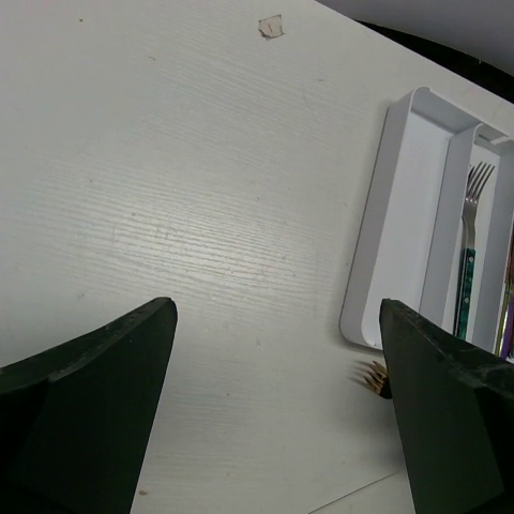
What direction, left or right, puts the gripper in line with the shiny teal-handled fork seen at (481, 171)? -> right
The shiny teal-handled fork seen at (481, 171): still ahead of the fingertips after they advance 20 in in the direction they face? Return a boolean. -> false
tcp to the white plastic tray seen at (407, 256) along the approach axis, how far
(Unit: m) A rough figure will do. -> 0.21
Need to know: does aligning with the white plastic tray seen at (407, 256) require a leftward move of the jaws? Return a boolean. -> false
